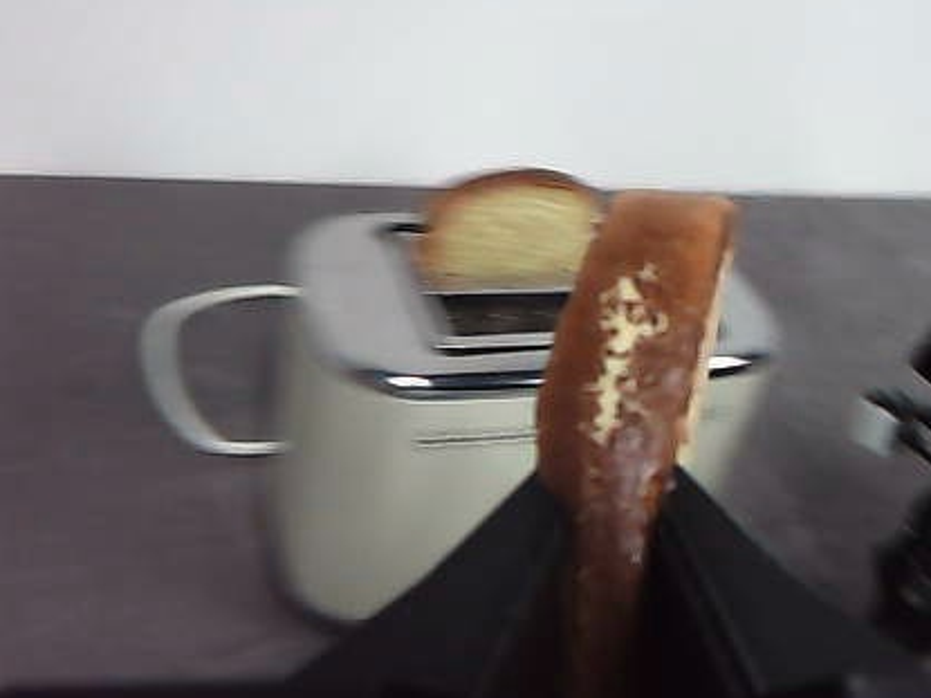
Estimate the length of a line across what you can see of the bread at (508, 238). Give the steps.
True span ≈ 6.1 cm
Endpoints: (507, 171), (510, 286)
Span in pixels = sqrt((510 - 507)^2 + (286 - 171)^2) = 115 px
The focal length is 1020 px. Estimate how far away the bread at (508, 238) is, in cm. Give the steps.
Depth = focal length * true span / span in pixels = 1020 * 6.1 / 115 = 54.1 cm
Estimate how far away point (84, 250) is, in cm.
76.7
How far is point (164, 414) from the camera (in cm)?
64.5
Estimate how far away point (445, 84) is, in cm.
95.4
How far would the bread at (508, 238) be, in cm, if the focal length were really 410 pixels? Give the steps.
Depth = focal length * true span / span in pixels = 410 * 6.1 / 115 = 21.7 cm
